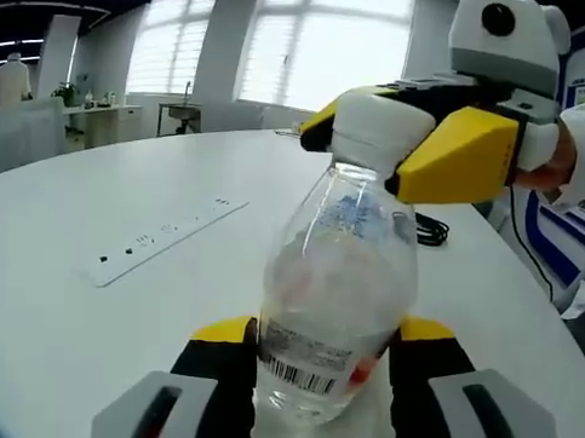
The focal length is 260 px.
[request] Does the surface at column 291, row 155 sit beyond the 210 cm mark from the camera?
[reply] no
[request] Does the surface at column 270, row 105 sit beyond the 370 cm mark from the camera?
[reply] no
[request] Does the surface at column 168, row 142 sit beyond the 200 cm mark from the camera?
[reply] no
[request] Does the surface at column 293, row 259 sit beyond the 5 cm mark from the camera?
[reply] yes
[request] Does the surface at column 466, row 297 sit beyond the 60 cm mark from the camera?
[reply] no
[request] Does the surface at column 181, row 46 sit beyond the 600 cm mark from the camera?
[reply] no
